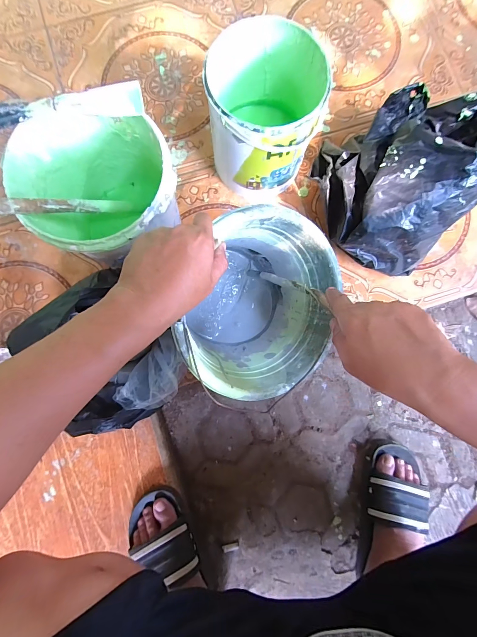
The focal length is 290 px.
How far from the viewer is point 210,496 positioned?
21.50 inches

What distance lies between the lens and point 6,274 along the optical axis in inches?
21.56

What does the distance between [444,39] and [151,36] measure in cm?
63.0

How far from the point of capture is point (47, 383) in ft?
0.659

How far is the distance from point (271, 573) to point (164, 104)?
0.941 meters

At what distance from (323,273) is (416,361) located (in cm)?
22.1

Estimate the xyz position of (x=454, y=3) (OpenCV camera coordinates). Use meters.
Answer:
(0.476, -0.694, 0.634)

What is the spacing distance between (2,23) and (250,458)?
1.034 m

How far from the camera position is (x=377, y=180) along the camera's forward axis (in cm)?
43.2

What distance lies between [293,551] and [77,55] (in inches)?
42.38

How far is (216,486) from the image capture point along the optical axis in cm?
54.5

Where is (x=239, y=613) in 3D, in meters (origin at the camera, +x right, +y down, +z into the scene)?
(0.001, 0.304, 0.297)

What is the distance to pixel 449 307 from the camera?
1.934 ft

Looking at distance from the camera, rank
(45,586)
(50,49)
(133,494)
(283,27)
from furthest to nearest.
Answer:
(50,49) > (133,494) > (283,27) > (45,586)

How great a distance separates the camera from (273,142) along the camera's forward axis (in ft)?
1.356

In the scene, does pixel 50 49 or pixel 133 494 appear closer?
pixel 133 494

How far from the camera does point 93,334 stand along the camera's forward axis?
8.79 inches

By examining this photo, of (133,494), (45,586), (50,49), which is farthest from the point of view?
(50,49)

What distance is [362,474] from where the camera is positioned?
0.548m

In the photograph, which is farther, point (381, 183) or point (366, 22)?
point (366, 22)

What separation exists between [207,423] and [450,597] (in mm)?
387

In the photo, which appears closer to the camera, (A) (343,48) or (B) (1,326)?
(B) (1,326)

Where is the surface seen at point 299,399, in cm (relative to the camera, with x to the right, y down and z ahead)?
(11.9, 15.9, 56.3)
